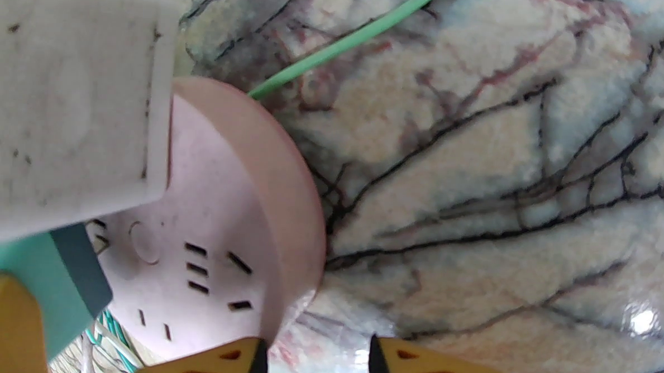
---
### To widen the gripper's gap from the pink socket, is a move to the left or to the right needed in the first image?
Right.

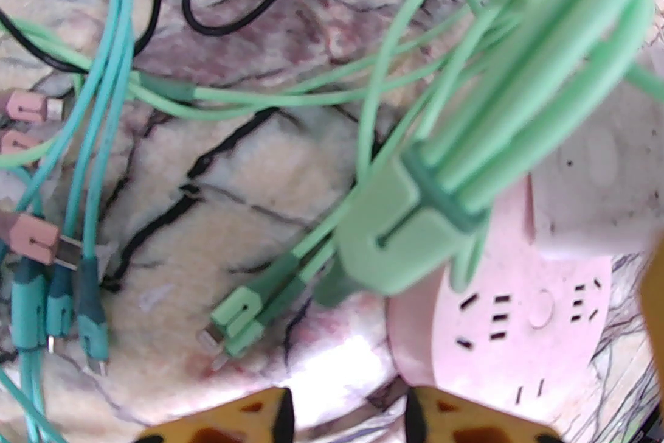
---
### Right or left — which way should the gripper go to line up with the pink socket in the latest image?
Right.

